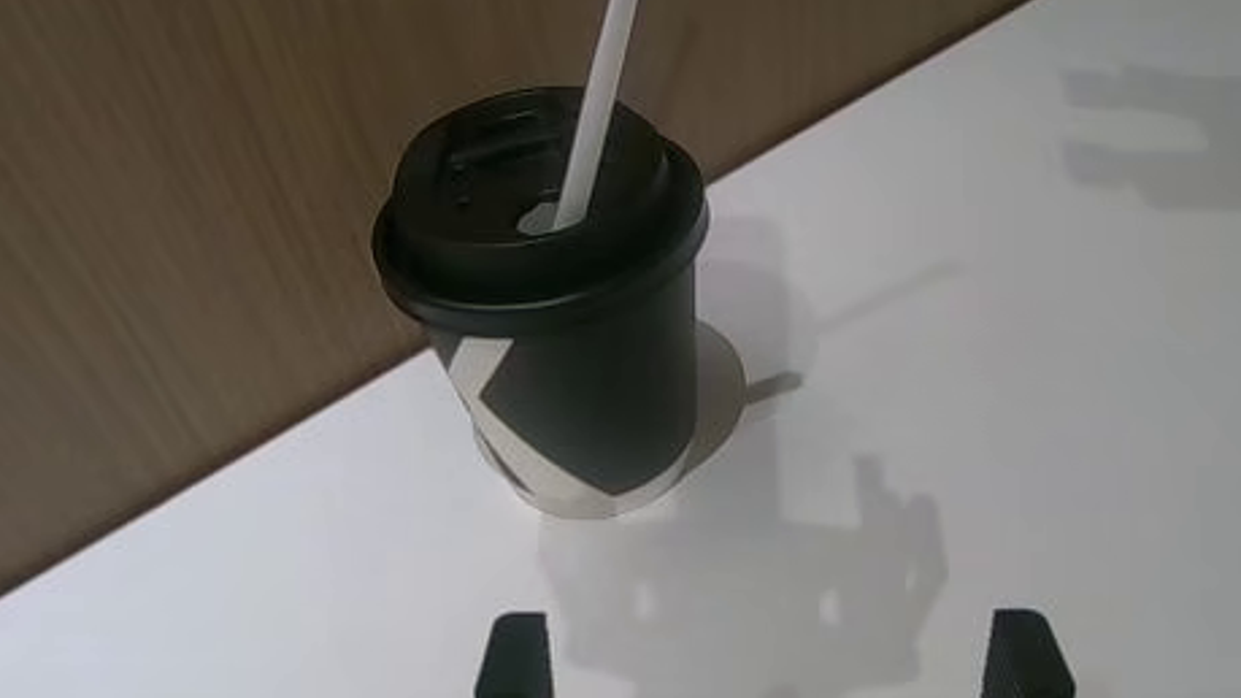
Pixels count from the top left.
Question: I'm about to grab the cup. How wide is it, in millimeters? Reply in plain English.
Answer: From the image, the width of the cup is estimated at 80 mm.

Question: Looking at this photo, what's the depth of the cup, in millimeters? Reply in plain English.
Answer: The cup appears at a camera distance of 264 mm.

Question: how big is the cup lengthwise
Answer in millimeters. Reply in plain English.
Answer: The estimate for the length of the cup is 120 mm.

